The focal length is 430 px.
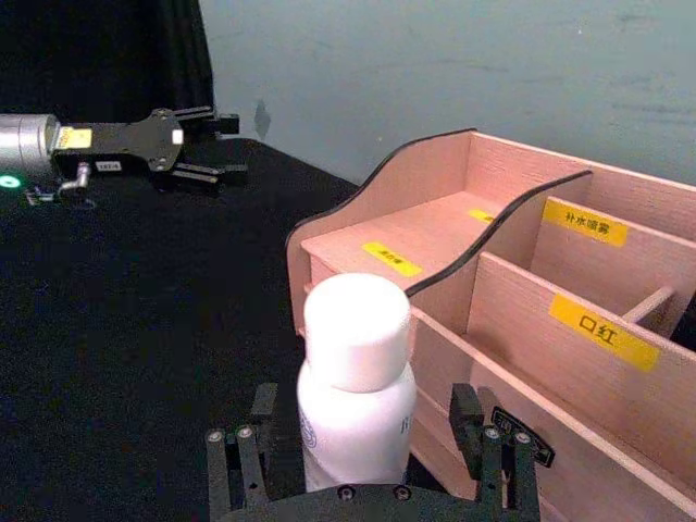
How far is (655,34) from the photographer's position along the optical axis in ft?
1.007

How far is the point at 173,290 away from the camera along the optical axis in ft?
1.336

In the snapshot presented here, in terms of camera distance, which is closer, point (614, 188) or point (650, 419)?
point (650, 419)

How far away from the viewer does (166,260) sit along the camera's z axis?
457 mm

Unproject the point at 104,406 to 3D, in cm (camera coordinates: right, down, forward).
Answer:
(-16.3, 9.8, 28.8)

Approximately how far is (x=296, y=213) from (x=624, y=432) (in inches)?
16.83

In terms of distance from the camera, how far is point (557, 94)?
0.374 m

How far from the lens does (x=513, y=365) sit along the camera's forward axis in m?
0.251

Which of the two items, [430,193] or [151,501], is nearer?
[151,501]

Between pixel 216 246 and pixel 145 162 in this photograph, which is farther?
pixel 216 246

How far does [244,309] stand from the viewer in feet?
1.245

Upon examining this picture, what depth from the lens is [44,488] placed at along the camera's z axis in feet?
0.785

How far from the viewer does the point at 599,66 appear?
0.341 metres

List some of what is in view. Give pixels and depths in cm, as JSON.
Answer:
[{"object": "bottle", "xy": [358, 392], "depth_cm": 13.9}]

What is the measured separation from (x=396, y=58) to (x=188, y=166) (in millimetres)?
297

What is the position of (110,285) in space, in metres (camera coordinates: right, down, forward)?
(-0.230, 0.024, 0.417)

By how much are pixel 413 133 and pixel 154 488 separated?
44.7 cm

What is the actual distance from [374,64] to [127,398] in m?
0.462
